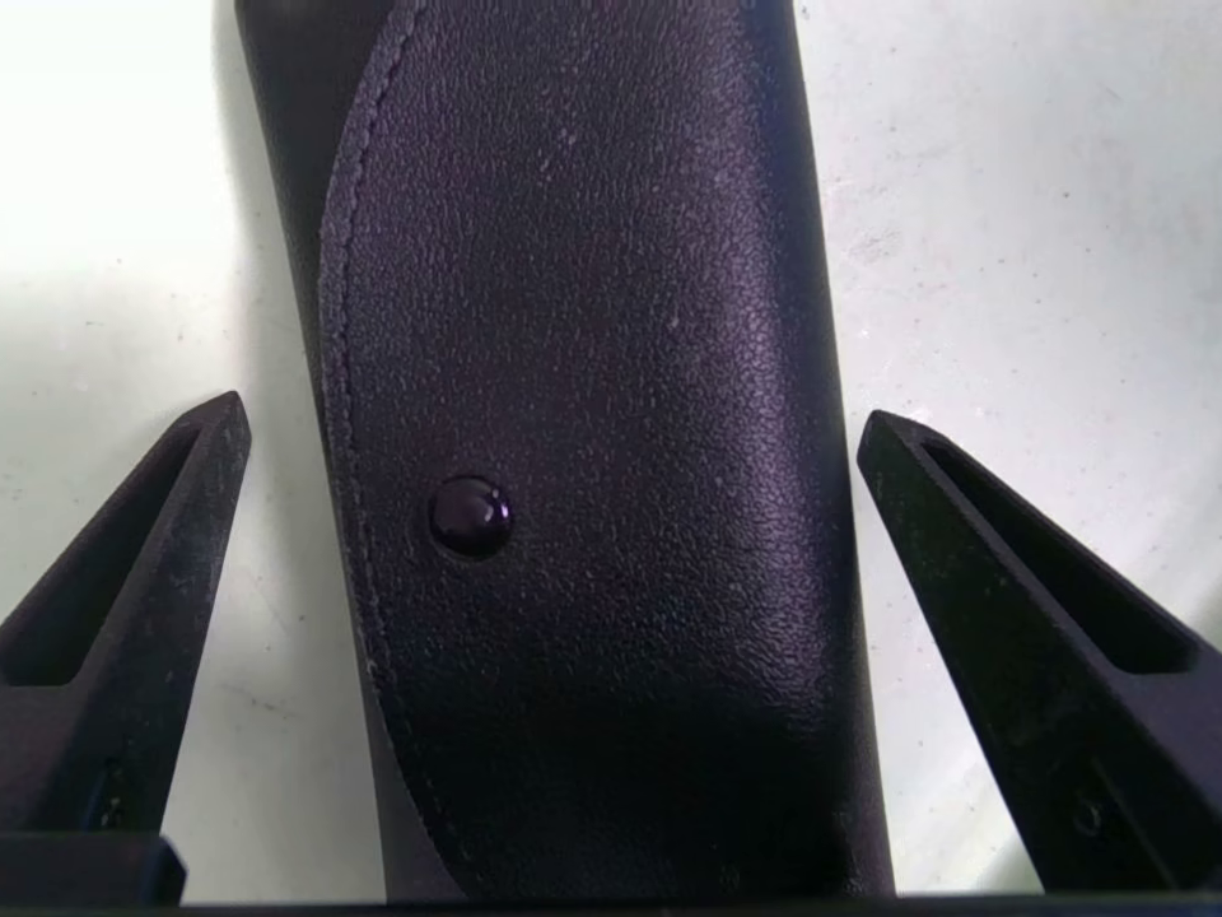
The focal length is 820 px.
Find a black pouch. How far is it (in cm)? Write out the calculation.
Pixel: (598, 319)
Edges: (330, 473), (842, 414)
Size in pixels = sqrt((842 - 330)^2 + (473 - 414)^2) = 515 px
True size: about 5.6 cm
Depth = focal length * true size / size in pixels = 820 * 5.6 / 515 = 8.9 cm
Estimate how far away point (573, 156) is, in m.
0.083
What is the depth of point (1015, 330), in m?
0.128
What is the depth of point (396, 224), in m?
0.087
